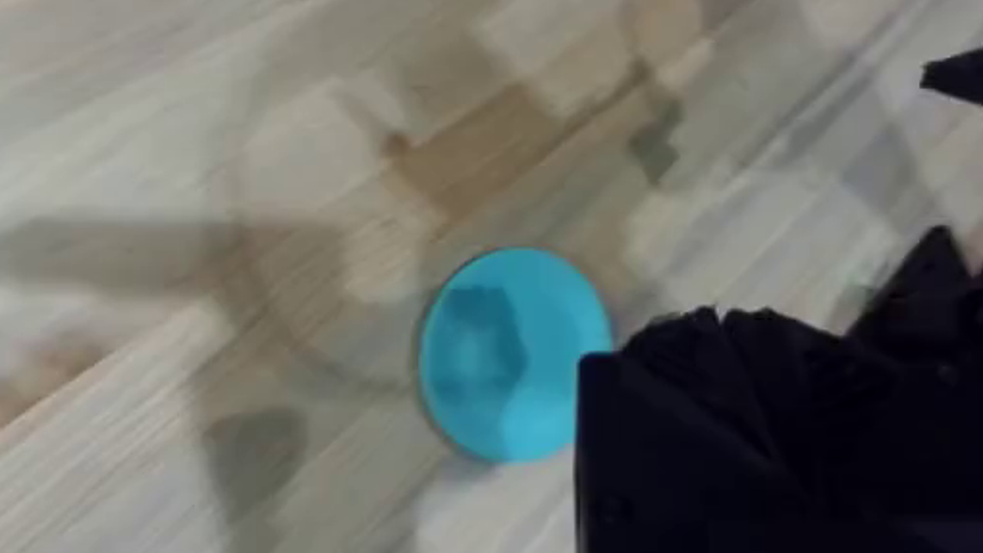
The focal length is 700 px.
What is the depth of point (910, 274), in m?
0.56
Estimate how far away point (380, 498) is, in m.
0.35
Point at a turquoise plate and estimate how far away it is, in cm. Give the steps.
Position in the image: (515, 322)
Edge pixels: (469, 450), (551, 254)
Size in the image = √((551 − 469)² + (450 − 254)²) = 212 px
Real size ≈ 11.5 cm
Depth = focal length × real size / size in the image = 700 × 11.5 / 212 = 38.0 cm
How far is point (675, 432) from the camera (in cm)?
14.5
